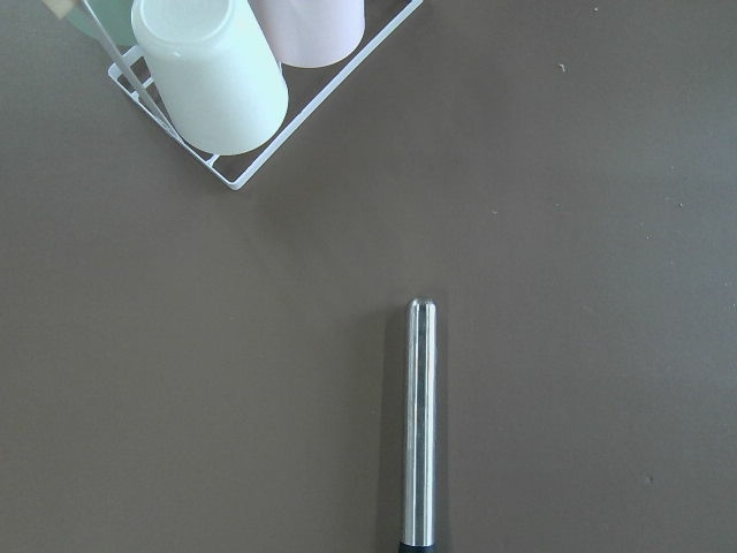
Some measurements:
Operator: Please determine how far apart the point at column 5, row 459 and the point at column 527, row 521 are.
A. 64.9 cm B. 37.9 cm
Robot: B
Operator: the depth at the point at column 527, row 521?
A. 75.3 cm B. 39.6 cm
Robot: B
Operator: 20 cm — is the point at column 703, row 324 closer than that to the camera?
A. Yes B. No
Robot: B
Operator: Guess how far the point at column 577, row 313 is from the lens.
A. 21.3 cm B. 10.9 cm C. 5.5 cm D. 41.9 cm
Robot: D
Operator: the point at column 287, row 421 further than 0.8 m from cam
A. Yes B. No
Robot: B
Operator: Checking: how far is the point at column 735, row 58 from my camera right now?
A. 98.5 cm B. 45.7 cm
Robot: B
